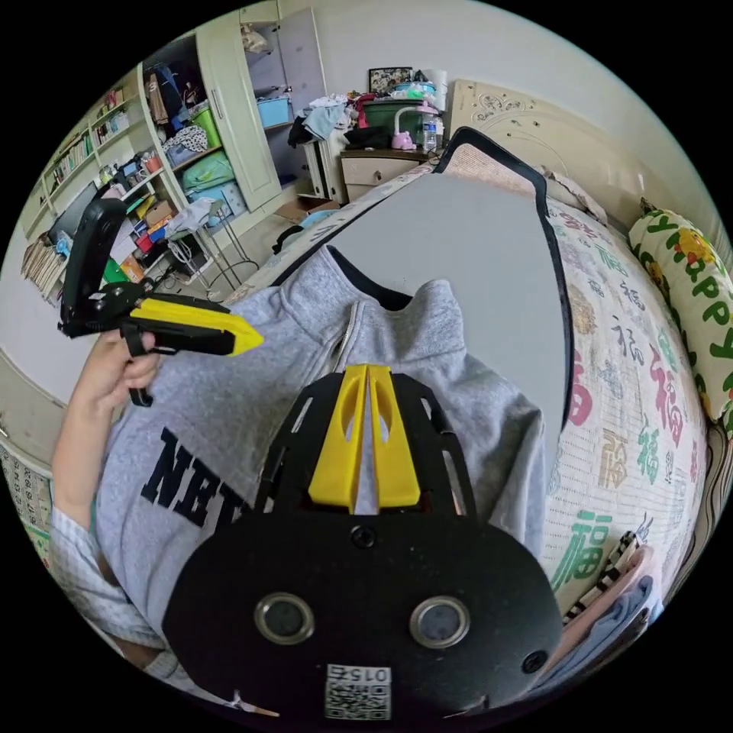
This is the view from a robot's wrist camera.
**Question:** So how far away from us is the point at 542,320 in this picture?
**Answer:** The camera is 26.5 centimeters from the point at 542,320.

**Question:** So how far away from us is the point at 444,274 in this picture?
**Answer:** The camera is 31.7 centimeters from the point at 444,274.

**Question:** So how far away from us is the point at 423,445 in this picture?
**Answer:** The camera is 7.4 centimeters from the point at 423,445.

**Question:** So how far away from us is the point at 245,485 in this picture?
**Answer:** The camera is 19.2 centimeters from the point at 245,485.

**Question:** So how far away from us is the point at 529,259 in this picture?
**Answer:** The camera is 34.1 centimeters from the point at 529,259.

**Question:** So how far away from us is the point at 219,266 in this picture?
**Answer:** The camera is 131.1 centimeters from the point at 219,266.

